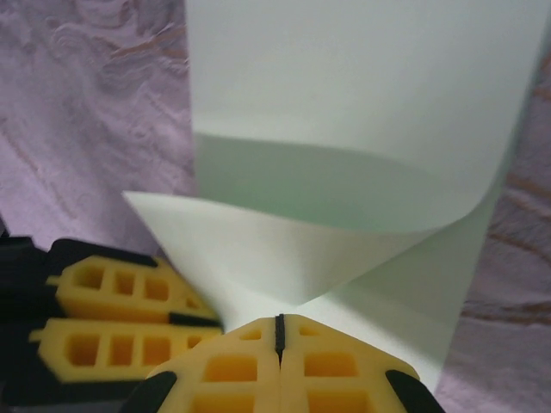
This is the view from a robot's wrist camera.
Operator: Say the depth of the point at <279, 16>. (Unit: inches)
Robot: Around 3.6 in.
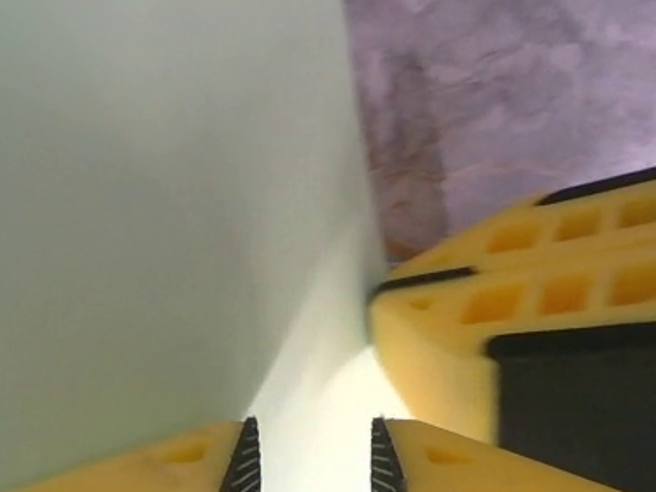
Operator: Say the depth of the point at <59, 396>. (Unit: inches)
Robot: Around 3.8 in.
